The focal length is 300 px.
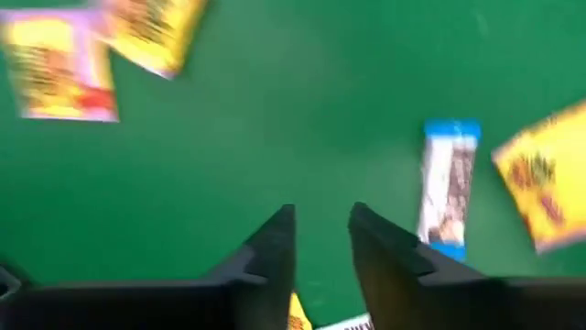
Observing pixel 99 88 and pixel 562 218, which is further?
pixel 99 88

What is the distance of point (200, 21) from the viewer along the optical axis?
20.3cm

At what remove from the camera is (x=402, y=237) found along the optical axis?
0.250 ft

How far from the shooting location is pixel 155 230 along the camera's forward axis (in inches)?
10.02

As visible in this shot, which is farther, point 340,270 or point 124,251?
point 124,251

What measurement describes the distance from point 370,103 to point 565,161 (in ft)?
0.397

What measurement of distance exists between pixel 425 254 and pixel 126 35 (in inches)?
9.17

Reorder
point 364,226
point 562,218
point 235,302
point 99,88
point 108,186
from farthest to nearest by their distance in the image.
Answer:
point 108,186, point 99,88, point 562,218, point 364,226, point 235,302

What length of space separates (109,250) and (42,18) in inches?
7.68

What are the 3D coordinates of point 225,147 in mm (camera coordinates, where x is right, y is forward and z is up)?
(-53, 223, 14)

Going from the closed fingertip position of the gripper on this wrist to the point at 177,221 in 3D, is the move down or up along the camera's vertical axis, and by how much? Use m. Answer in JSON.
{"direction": "down", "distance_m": 0.028}

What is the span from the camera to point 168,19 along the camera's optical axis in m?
0.196

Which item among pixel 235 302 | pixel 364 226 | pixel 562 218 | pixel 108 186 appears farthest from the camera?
pixel 108 186

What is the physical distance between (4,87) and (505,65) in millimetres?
377

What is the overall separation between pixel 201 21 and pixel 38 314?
8.17 inches

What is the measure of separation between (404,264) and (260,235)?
0.035m

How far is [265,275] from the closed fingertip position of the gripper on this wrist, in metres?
0.054

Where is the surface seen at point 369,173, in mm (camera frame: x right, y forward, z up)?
(50, 207, -6)

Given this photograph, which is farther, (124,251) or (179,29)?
(124,251)

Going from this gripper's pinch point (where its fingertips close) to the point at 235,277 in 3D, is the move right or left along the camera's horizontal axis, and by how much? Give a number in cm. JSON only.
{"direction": "left", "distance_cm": 2.2}

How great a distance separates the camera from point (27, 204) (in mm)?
276

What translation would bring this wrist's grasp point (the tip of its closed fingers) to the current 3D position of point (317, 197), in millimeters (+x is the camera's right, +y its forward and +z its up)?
(4, 110, -5)

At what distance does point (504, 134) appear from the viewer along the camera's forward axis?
18.5 cm

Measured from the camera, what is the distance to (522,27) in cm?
17.0

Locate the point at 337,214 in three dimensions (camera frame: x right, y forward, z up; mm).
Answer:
(30, 219, -35)

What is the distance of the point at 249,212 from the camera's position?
232 millimetres

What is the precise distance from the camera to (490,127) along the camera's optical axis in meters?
0.186
